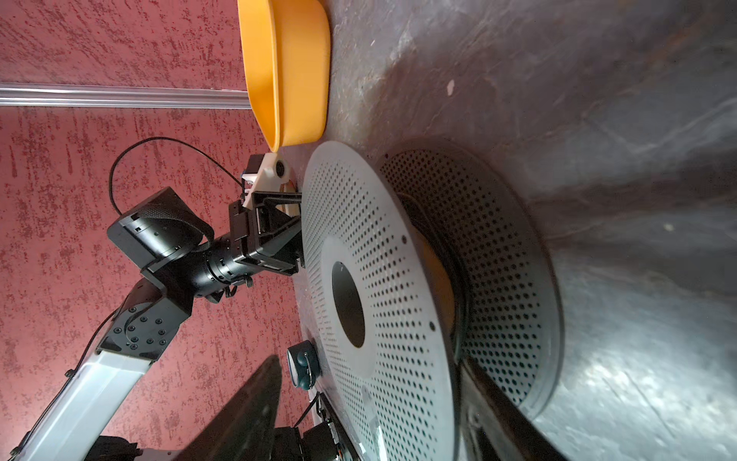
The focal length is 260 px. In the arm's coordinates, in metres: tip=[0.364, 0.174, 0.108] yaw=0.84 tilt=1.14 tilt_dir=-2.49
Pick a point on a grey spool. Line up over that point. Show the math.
Grey spool: at (513, 341)
Spot straight below the gripper: (409, 351)
Error right in the picture ≈ 0.001 m
Error up in the picture ≈ -0.021 m, ignoring height (the point only appears above the landing spot because of the viewpoint)
Picture right, in the arm's axes = (cos(yaw), sin(yaw)) = (cos(0.84), sin(0.84)) = (0.667, 0.745)
Picture up, in the arm's axes = (-sin(yaw), cos(yaw)) = (-0.745, 0.667)
Move = error right × picture right + error up × picture up = 0.001 × (0.667, 0.745) + (-0.021) × (-0.745, 0.667) = (0.016, -0.013) m
New position = tip + move = (0.364, 0.174) + (0.016, -0.013) = (0.380, 0.161) m
Length of the move = √(0.016² + (-0.013)²) = 0.021 m
Lined up already (within 0.02 m)? 0.021 ≥ 0.02, so no
